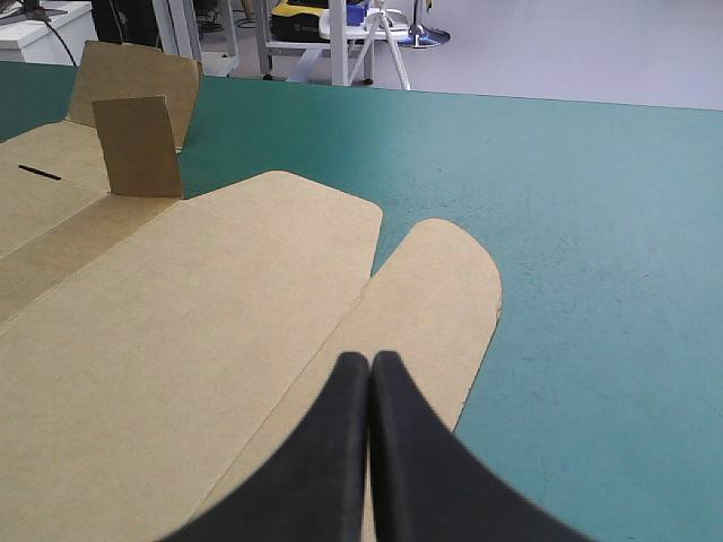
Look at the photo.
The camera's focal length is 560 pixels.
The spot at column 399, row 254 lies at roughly 44.6 cm from the camera.
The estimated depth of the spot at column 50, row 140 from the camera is 60.2 cm.
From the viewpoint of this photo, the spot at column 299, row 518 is 6.3 cm away.
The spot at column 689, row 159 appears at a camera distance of 59.4 cm.
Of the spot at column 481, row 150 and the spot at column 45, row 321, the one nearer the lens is the spot at column 45, row 321.
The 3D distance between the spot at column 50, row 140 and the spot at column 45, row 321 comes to 30.5 cm.
